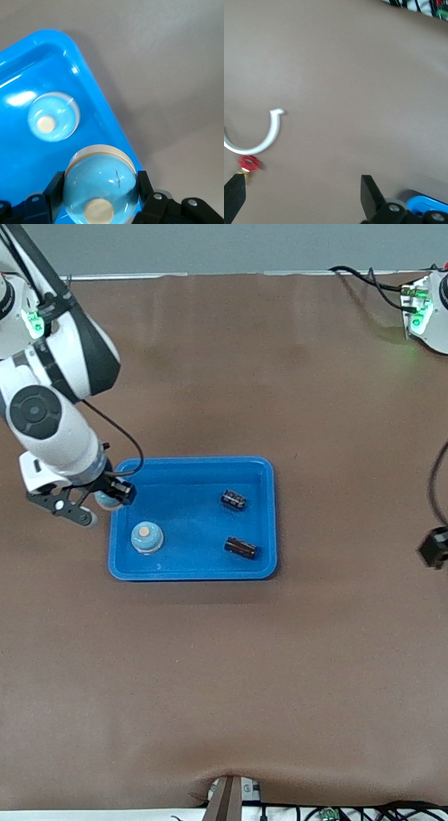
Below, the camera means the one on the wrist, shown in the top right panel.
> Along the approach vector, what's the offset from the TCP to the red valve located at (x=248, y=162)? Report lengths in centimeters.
31 cm along the approach axis.
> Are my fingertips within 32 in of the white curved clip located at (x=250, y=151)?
Yep
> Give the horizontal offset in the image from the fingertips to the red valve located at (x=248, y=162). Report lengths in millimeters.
For the red valve located at (x=248, y=162): 154 mm to the left.
